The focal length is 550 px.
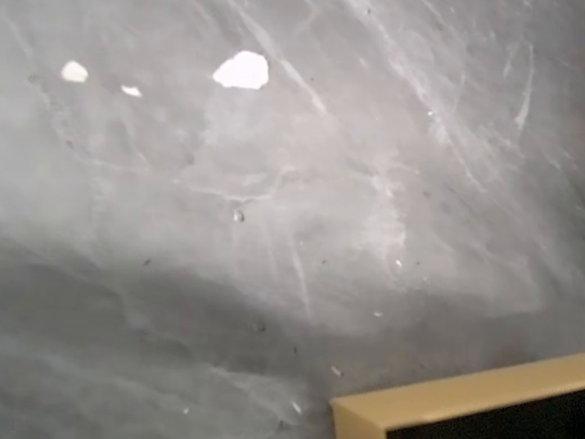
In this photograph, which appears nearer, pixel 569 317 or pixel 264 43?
pixel 264 43

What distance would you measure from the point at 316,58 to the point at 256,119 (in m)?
0.022

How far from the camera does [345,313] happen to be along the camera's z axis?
0.427 feet

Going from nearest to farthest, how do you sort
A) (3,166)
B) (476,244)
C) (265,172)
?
(3,166)
(265,172)
(476,244)

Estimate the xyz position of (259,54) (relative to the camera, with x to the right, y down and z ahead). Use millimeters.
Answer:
(-7, -36, 129)

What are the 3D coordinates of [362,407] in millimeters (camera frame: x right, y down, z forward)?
(15, 37, 117)

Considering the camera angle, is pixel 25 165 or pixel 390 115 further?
pixel 390 115

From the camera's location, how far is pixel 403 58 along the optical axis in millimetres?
145

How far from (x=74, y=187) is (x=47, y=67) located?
23mm

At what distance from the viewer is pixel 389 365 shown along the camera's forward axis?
0.133 meters

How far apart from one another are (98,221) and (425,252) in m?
0.079

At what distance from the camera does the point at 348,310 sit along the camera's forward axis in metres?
0.131

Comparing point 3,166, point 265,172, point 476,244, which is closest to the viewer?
point 3,166

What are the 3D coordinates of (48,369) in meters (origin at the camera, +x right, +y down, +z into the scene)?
(-0.044, 0.026, 0.106)

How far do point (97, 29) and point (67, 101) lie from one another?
16mm

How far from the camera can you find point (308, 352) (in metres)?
0.126

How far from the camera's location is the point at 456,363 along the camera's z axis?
0.141 meters

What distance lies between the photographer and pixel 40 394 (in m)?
0.105

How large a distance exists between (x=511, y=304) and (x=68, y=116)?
11.9 cm

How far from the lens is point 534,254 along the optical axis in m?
0.156

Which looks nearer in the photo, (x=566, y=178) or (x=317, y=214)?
(x=317, y=214)

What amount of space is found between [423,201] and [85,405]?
0.089 m

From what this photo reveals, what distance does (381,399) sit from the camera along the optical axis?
0.122 m
